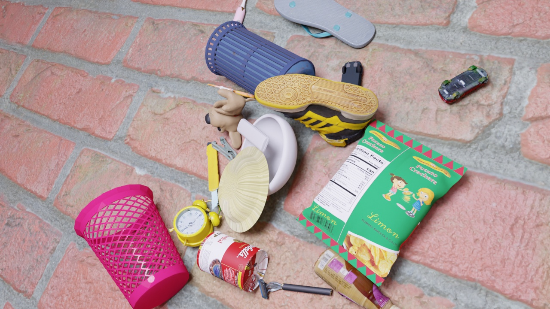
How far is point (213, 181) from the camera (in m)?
0.92
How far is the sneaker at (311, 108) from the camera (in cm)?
80.5
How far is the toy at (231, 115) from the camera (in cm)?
92.0
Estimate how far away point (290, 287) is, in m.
0.75
